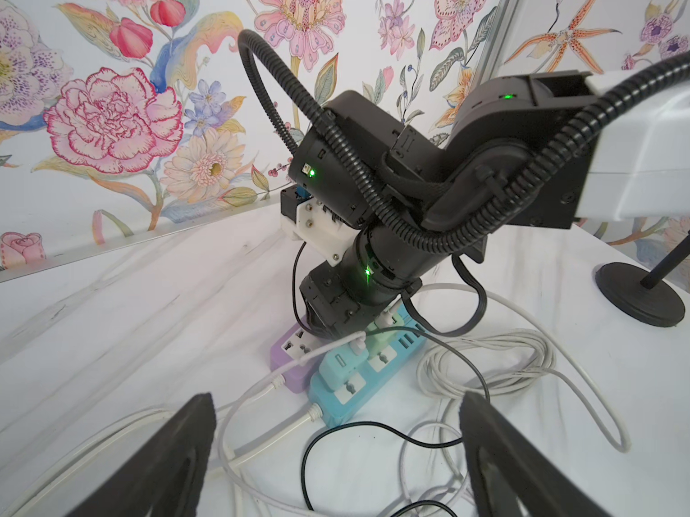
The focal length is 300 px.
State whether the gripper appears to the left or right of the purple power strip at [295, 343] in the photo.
right
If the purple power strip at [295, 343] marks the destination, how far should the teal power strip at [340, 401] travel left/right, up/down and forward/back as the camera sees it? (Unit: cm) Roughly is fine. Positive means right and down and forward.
[-5, -4, 4]
